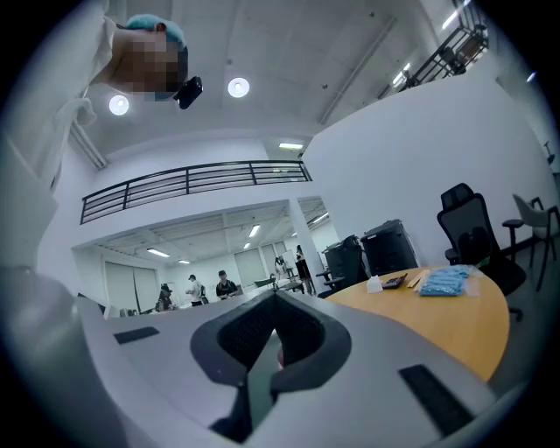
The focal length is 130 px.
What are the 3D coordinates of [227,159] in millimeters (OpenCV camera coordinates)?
(-1357, -1637, 3043)

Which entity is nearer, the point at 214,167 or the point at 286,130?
the point at 214,167

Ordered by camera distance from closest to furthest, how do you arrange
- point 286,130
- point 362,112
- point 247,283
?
1. point 362,112
2. point 286,130
3. point 247,283

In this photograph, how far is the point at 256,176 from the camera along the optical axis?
3081mm

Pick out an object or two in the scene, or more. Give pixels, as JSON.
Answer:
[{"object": "table", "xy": [437, 316]}]

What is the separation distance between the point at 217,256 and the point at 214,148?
14.281ft

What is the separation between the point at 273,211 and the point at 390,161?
2.90 m

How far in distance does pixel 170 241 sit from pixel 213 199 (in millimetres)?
2226

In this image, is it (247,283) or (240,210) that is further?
(247,283)

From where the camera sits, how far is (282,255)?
5.70 metres

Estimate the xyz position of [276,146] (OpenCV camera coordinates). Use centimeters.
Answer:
(-12.4, -276.6, 433.0)

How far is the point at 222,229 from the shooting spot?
348.5cm

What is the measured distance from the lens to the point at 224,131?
3.30 meters

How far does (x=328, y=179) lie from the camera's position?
110.79 inches

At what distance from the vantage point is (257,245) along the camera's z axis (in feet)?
18.43

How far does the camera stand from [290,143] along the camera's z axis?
174.54 inches

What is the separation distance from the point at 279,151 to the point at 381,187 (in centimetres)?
369.3

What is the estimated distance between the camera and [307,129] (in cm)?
437.0
